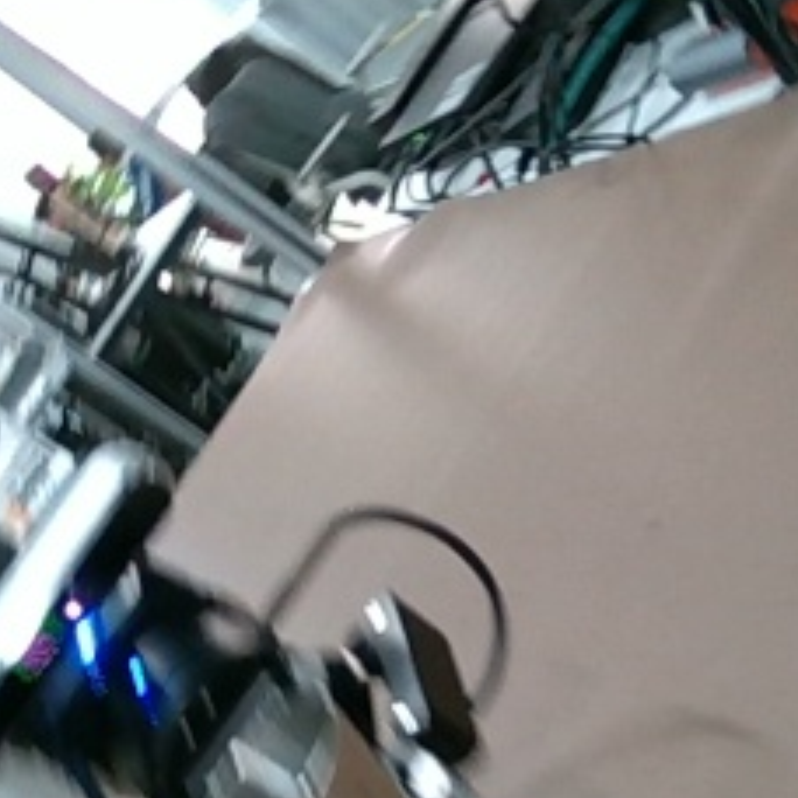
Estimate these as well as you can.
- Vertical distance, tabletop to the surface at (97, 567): 0.214 m
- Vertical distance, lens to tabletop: 0.280 m
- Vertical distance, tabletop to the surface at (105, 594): 0.208 m
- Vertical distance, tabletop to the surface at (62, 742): 0.193 m
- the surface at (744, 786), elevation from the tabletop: 0.000 m
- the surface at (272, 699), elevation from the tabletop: 0.154 m
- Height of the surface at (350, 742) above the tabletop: 0.125 m
